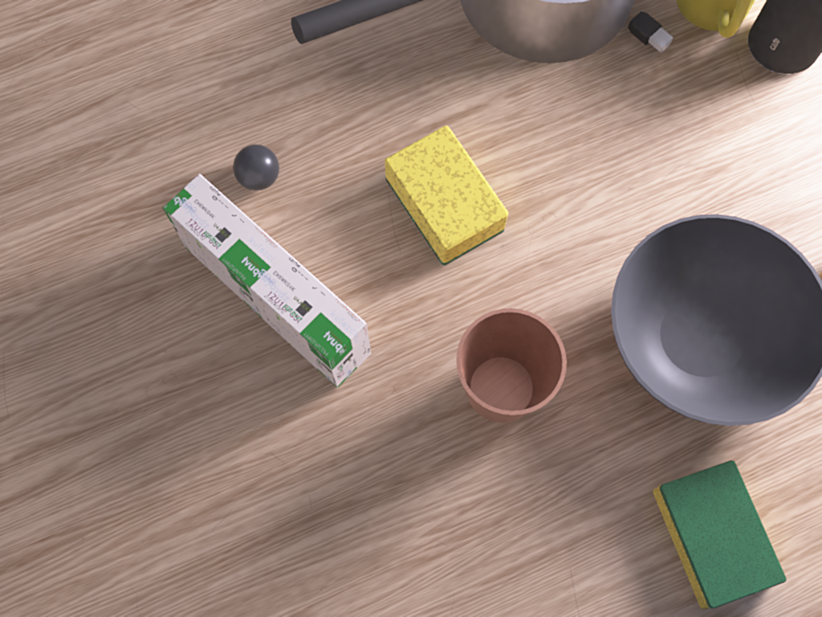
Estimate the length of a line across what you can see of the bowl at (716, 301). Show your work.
Real size ≈ 16.8 cm
Endpoints: (716, 214), (716, 423)
Size in pixels = 423 − 214 = 209 px
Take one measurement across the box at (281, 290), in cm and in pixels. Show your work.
Real size ≈ 19.6 cm
Endpoints: (177, 194), (360, 363)
Size in pixels = √((360 − 177)² + (363 − 194)²) = 249 px
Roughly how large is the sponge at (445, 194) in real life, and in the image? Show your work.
Real size ≈ 10.3 cm
Endpoints: (412, 144), (479, 245)
Size in pixels = √((479 − 412)² + (245 − 144)²) = 121 px
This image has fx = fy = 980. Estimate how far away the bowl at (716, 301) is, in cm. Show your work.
Distance = focal length × real size / size in pixels = 980 × 16.8 / 209 = 78.8 cm
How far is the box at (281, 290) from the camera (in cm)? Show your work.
Distance = focal length × real size / size in pixels = 980 × 19.6 / 249 = 77.1 cm
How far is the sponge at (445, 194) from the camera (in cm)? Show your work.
Distance = focal length × real size / size in pixels = 980 × 10.3 / 121 = 83.4 cm
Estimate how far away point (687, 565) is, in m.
0.748
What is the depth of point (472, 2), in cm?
87.7
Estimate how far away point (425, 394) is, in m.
0.804
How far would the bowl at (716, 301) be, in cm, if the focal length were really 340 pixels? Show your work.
Distance = focal length × real size / size in pixels = 340 × 16.8 / 209 = 27.3 cm
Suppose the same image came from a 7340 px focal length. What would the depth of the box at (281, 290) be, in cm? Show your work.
Distance = focal length × real size / size in pixels = 7340 × 19.6 / 249 = 577.8 cm
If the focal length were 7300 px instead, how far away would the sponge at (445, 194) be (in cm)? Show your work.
Distance = focal length × real size / size in pixels = 7300 × 10.3 / 121 = 621.4 cm
